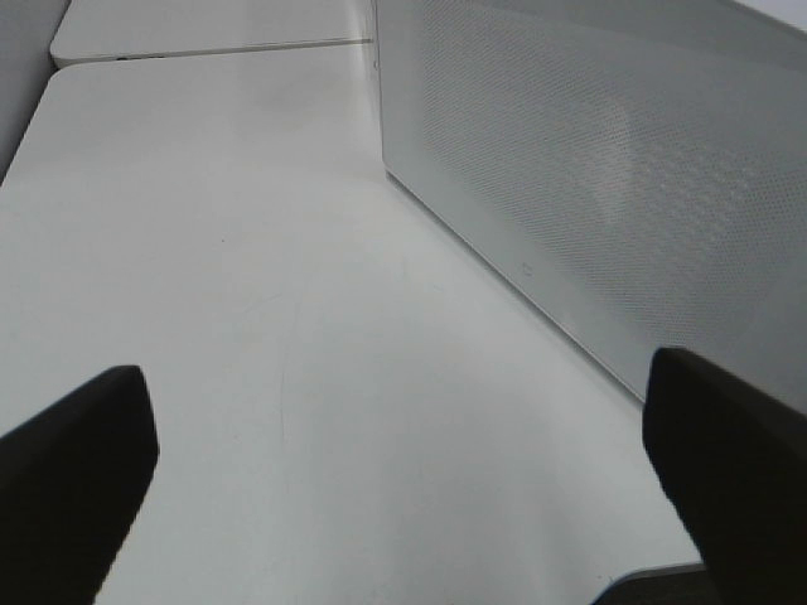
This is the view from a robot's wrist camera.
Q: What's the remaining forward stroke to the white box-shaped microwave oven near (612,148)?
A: 21.6 centimetres
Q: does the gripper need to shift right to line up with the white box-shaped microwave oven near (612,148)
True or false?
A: True
